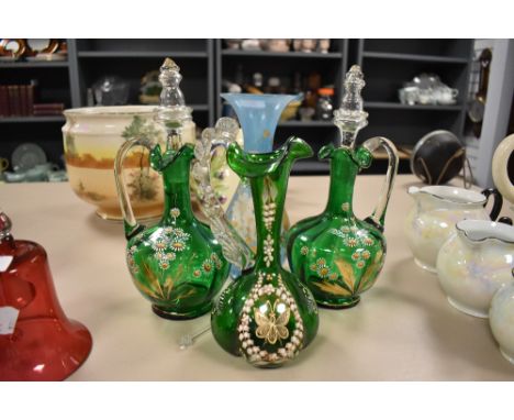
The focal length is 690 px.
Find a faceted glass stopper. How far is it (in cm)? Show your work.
Pixel: (352, 108)
Opposite edges: (347, 145), (356, 65)
Span in pixels = √((356 - 347)² + (145 - 65)²) = 81 px
True span ≈ 9.6 cm
Depth = focal length · true span / span in pixels = 690 · 9.6 / 81 = 81.8 cm
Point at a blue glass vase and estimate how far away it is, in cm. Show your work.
Pixel: (254, 142)
Opposite edges: (236, 276), (258, 96)
Span in pixels = √((258 - 236)² + (276 - 96)²) = 181 px
True span ≈ 22.8 cm
Depth = focal length · true span / span in pixels = 690 · 22.8 / 181 = 86.9 cm
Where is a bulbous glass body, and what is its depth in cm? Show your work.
Pixel: (338, 239)
Opposite edges: (332, 307), (346, 147)
Span in pixels = √((346 - 332)² + (307 - 147)²) = 161 px
True span ≈ 19.3 cm
Depth = focal length · true span / span in pixels = 690 · 19.3 / 161 = 82.7 cm
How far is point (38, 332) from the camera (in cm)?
73.0
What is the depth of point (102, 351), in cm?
77.3
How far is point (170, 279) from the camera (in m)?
0.796
